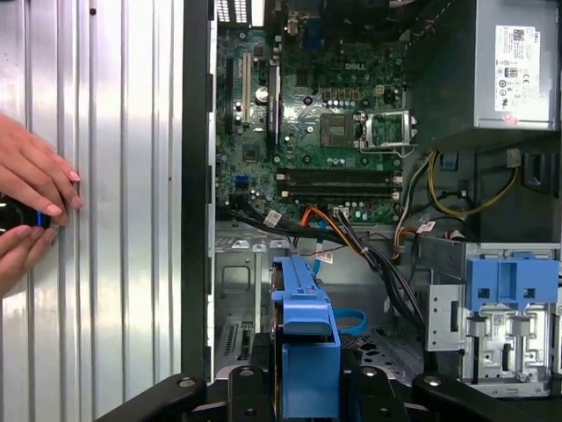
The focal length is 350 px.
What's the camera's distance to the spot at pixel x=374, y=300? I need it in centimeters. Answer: In this image, the depth of the spot at pixel x=374, y=300 is roughly 47.5 centimeters.
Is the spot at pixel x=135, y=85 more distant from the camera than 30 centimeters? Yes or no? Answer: Yes
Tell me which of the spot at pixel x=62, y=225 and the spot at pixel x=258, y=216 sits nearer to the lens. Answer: In the comparison between the spot at pixel x=62, y=225 and the spot at pixel x=258, y=216, the closer to the camera is the spot at pixel x=258, y=216.
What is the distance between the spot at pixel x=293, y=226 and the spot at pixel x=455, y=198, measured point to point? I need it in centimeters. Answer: The vector from the spot at pixel x=293, y=226 to the spot at pixel x=455, y=198 has a length of 24.2 centimeters.
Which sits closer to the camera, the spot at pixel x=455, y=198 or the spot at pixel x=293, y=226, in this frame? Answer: Comparing the spot at pixel x=455, y=198 and the spot at pixel x=293, y=226, the smaller distance from the camera belongs to the spot at pixel x=293, y=226.
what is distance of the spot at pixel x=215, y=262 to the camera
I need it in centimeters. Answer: The estimated depth of the spot at pixel x=215, y=262 from the camera is 45.6 centimeters.
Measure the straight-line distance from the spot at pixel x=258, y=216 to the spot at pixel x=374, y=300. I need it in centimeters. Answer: distance from the spot at pixel x=258, y=216 to the spot at pixel x=374, y=300 is roughly 21.1 centimeters
